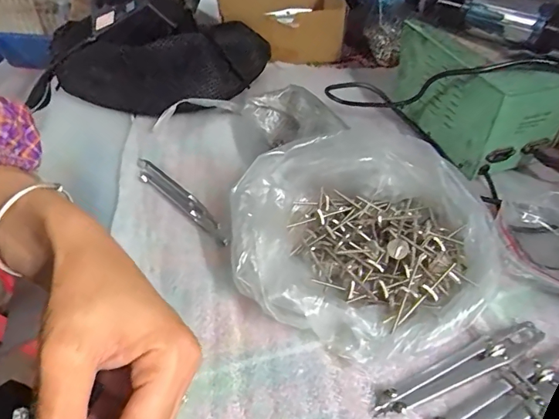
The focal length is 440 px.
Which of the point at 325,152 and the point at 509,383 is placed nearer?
the point at 509,383

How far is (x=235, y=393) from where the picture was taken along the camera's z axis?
276mm

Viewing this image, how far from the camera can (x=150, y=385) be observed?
7.46 inches

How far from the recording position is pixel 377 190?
1.191 ft

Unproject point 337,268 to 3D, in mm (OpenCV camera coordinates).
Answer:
(43, 45, 337)

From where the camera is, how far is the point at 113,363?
19.7cm

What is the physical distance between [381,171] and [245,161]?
141 millimetres

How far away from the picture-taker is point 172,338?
19.9 centimetres

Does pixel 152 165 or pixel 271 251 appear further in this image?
pixel 152 165

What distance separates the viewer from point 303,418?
0.263 m

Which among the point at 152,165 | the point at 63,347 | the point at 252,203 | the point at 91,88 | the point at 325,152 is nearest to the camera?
the point at 63,347

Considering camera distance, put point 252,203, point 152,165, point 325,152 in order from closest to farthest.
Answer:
point 252,203
point 325,152
point 152,165

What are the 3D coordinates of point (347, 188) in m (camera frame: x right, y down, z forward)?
(0.057, -0.018, 0.378)

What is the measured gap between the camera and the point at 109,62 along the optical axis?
494 millimetres

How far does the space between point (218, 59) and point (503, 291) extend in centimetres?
36.4

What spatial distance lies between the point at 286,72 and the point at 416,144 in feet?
0.765

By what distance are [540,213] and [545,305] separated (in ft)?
0.256

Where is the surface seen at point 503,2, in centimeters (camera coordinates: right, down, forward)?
(19.5, -18.0, 38.5)

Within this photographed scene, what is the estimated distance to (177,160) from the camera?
43.2cm

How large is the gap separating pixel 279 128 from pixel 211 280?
0.675 ft

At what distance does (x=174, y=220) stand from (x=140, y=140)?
0.400 ft

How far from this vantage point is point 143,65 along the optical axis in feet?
1.592

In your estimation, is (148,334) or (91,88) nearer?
(148,334)
